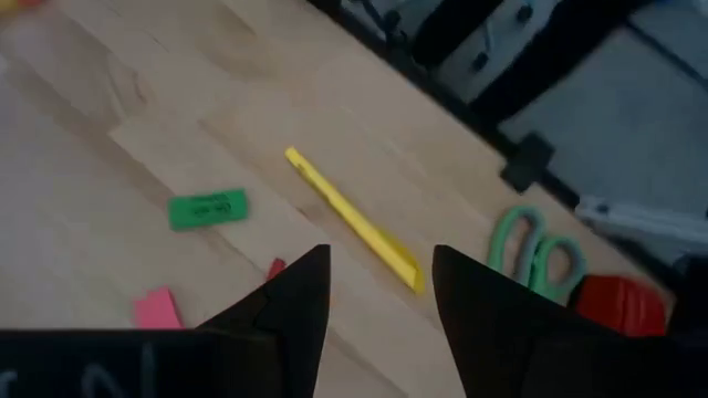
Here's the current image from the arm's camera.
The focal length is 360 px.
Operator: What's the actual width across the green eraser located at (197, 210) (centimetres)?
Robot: 2.0 cm
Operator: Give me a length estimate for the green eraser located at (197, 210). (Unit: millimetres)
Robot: 50 mm
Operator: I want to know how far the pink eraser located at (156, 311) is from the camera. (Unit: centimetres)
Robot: 20.8 cm
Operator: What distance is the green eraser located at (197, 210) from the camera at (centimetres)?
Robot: 23.2 cm
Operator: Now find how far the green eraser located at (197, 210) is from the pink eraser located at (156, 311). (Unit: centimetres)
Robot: 6.5 cm
